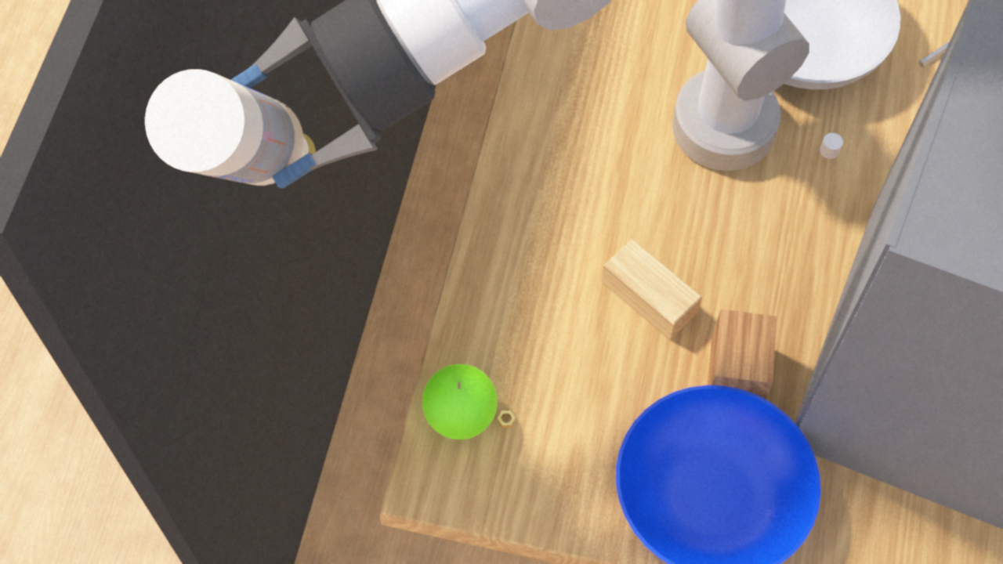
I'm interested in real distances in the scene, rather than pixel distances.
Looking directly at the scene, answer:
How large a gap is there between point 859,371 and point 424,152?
1213mm

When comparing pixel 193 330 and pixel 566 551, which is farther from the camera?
pixel 193 330

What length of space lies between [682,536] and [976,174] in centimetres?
39.4

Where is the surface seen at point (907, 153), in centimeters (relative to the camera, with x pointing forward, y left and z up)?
(110.4, -30.1, 9.5)

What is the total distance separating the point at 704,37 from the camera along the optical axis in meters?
1.239

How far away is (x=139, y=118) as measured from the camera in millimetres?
1037

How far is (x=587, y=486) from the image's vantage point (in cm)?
121.4

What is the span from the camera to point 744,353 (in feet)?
3.960

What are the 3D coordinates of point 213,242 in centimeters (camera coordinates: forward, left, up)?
(127.1, 24.6, 3.4)

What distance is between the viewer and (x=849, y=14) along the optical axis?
1.422m

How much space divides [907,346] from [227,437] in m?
0.703

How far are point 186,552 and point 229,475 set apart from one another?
0.341 ft

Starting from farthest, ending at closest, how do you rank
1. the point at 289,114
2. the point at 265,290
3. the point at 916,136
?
the point at 265,290 → the point at 916,136 → the point at 289,114

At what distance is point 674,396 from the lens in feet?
3.960

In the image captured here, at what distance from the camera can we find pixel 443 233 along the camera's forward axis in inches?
84.20

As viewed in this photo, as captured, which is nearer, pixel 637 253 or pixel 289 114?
pixel 289 114

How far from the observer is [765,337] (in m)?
1.214
